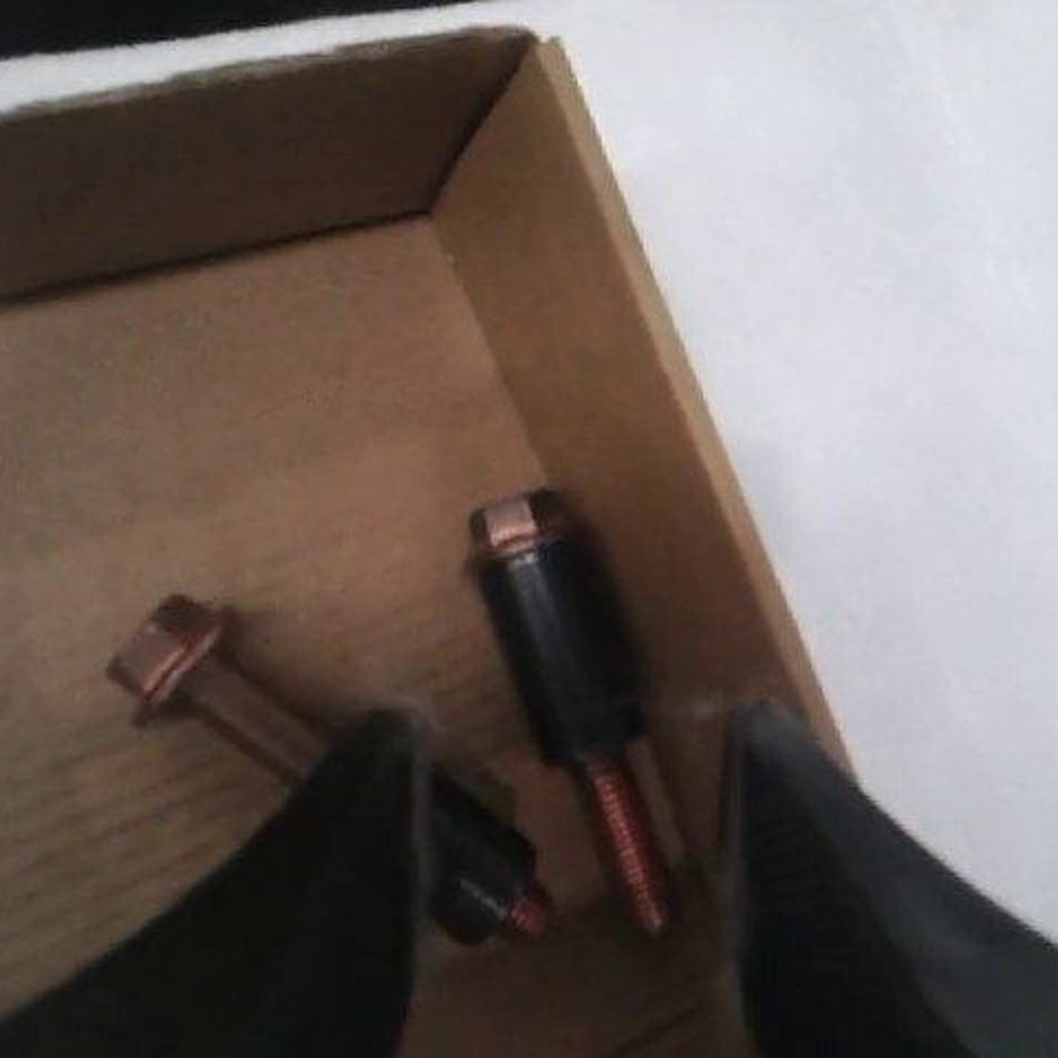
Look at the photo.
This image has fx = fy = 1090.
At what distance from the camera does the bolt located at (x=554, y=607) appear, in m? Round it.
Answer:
0.18 meters
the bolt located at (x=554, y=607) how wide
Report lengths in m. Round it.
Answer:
0.02 meters
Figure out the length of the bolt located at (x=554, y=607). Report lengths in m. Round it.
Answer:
0.07 meters
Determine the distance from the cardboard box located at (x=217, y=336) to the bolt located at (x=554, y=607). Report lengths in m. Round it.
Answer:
0.08 meters
